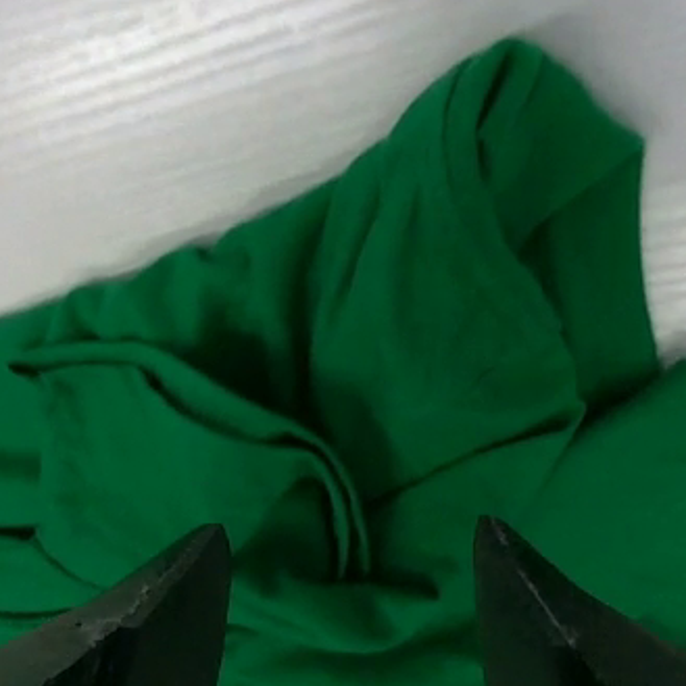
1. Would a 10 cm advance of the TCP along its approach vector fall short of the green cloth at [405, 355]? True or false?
False
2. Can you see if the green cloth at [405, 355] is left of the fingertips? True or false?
False
